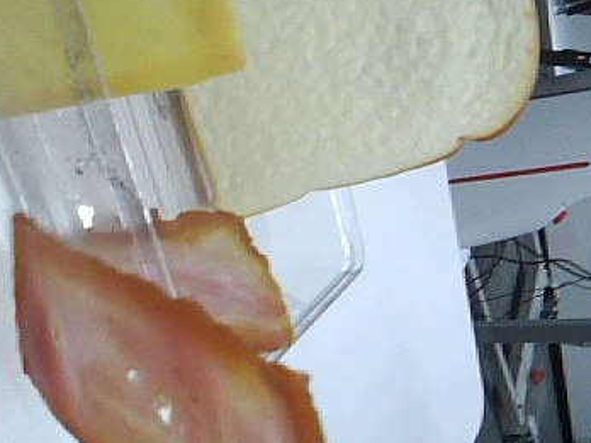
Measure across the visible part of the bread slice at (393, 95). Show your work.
True span ≈ 12.6 cm
Endpoints: (184, 95), (529, 95)
Span in pixels = 529 - 184 = 345 px
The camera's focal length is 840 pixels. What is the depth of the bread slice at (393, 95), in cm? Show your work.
Distance = focal length * true span / span in pixels = 840 * 12.6 / 345 = 30.7 cm
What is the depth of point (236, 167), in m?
0.323
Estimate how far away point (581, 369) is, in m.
3.809
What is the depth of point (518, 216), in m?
1.786
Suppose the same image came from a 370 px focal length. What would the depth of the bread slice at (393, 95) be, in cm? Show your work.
Distance = focal length * true span / span in pixels = 370 * 12.6 / 345 = 13.5 cm
